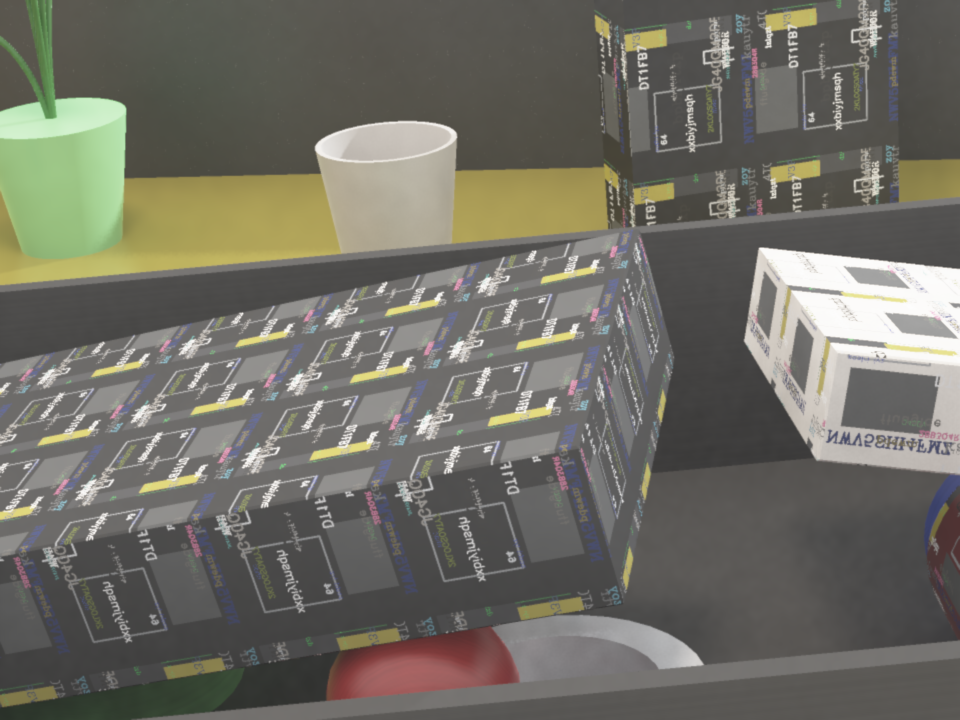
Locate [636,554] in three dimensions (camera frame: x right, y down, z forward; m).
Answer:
(0.067, 0.083, 0.942)

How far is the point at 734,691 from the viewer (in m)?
0.61

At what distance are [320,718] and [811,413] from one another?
9.89 inches

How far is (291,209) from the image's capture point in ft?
4.76

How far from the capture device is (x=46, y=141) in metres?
1.35

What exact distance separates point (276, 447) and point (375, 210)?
499 millimetres

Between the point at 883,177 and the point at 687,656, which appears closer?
the point at 687,656

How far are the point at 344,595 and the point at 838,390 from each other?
188 mm

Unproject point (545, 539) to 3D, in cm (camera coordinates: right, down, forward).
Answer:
(2.0, 5.6, 68.6)

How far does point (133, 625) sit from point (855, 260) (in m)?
0.35

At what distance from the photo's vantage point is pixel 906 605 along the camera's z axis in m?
0.88

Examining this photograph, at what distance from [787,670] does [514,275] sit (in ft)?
0.85

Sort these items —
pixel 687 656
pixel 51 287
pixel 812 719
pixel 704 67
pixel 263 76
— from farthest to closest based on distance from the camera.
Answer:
1. pixel 263 76
2. pixel 704 67
3. pixel 51 287
4. pixel 687 656
5. pixel 812 719

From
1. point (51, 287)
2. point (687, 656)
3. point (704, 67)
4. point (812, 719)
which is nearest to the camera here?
point (812, 719)

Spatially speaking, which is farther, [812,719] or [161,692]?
[161,692]

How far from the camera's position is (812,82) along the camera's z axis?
49.91 inches

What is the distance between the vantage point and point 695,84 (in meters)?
1.25

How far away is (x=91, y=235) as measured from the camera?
139.0cm

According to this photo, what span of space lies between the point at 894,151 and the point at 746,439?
34.6cm

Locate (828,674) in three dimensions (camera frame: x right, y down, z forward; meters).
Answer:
(0.097, 0.087, 0.612)

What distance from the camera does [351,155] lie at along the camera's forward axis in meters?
1.28

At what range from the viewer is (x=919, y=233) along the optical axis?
0.98 m
